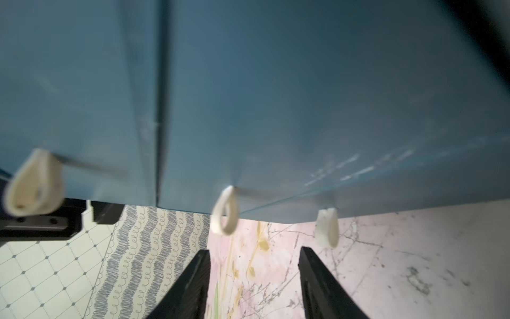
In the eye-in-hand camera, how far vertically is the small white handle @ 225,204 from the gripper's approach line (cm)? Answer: up by 2.6
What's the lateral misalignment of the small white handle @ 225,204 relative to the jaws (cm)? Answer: left by 1.4
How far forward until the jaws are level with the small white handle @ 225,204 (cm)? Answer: 0.9
